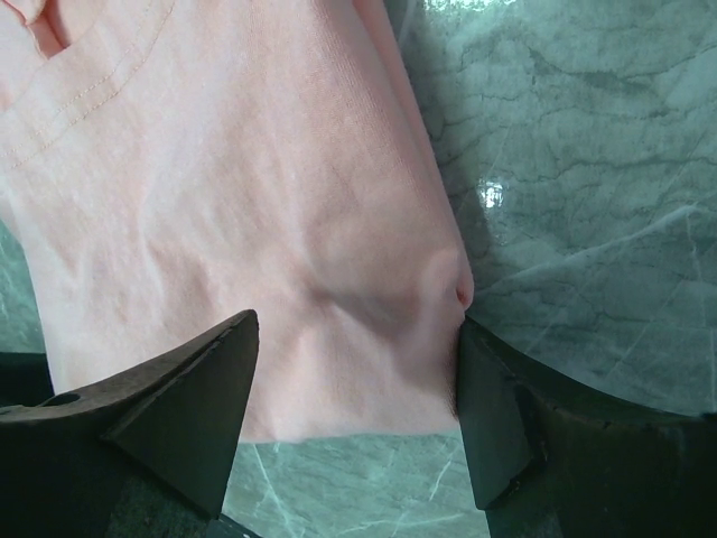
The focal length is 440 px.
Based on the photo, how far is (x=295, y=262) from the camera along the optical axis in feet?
0.501

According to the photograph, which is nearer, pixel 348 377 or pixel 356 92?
pixel 356 92

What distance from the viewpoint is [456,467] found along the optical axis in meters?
0.181

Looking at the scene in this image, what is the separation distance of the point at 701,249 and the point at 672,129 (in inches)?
1.20

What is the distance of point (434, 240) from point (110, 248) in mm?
156

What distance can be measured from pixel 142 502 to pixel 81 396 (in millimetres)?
22

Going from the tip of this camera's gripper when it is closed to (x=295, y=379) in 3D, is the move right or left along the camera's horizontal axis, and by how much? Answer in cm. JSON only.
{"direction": "left", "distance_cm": 2.3}

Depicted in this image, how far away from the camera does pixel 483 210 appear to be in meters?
0.129

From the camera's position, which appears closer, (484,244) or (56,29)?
(484,244)

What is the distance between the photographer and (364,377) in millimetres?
154

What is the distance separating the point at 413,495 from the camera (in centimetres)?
20.3

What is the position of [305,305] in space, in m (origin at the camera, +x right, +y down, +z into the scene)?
(-0.022, 0.014, 0.159)

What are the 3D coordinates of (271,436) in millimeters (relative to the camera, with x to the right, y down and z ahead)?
(-44, 77, 200)

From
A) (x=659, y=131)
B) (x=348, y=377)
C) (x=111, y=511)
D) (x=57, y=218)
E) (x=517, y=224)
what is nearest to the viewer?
(x=111, y=511)

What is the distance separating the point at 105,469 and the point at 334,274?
3.57 inches

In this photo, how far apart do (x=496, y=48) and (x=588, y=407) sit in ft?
0.283

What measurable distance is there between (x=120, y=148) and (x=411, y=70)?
0.128 m

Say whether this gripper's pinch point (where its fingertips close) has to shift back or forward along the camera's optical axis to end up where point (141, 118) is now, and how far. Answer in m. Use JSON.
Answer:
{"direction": "forward", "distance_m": 0.019}

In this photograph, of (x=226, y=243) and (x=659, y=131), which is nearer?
(x=659, y=131)

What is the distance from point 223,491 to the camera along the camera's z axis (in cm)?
11.6

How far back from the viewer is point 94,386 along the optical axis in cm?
8.8

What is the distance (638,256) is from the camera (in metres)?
0.114

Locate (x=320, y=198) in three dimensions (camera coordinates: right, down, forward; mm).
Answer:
(-14, -21, 137)

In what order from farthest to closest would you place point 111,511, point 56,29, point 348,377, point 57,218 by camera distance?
point 57,218 → point 56,29 → point 348,377 → point 111,511

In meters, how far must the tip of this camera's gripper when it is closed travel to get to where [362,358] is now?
0.014

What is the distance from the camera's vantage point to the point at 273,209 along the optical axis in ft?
0.486

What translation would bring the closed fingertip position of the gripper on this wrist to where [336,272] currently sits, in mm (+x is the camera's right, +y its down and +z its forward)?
(-5, -16, -3)
